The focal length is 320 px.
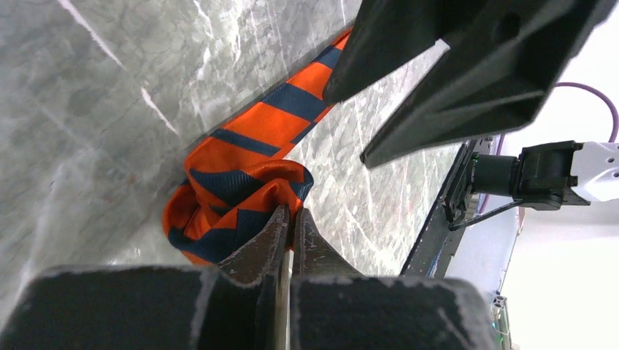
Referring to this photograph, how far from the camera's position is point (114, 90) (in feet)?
0.466

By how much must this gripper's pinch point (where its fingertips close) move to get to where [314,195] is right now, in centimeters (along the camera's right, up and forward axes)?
(1.0, 0.3, 9.9)

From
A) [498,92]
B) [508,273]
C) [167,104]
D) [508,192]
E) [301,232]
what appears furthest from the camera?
[508,273]

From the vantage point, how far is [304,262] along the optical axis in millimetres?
82

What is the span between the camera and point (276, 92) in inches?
8.01

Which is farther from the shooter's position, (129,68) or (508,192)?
(508,192)

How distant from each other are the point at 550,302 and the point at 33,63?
119.3 centimetres

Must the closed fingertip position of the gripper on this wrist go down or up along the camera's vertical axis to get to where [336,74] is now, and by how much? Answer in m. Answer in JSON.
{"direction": "up", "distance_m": 0.073}

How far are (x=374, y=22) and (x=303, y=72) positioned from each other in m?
0.076

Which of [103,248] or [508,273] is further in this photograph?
[508,273]

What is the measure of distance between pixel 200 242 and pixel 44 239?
0.062 metres

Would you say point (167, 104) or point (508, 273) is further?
point (508, 273)

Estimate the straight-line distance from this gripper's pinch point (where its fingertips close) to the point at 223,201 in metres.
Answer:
0.038

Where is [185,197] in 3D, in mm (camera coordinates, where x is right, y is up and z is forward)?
(-65, -11, 167)

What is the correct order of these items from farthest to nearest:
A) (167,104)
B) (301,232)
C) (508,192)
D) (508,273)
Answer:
(508,273) → (508,192) → (167,104) → (301,232)

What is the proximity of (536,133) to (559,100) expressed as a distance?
89 millimetres

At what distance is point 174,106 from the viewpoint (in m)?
0.163

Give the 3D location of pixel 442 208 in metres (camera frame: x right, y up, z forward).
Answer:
(0.194, -0.046, 0.454)

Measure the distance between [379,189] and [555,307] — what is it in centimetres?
92.6

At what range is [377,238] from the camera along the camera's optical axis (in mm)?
328

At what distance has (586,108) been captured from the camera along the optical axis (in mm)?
603

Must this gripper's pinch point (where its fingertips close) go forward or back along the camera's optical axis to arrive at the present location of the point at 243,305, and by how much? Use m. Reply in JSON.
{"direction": "back", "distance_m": 0.103}

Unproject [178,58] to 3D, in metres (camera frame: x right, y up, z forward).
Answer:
(-0.067, 0.061, 0.162)

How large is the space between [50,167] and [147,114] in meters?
0.046

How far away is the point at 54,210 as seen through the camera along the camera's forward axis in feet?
0.429

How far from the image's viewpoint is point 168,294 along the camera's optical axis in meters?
0.033

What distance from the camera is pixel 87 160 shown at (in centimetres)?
13.7
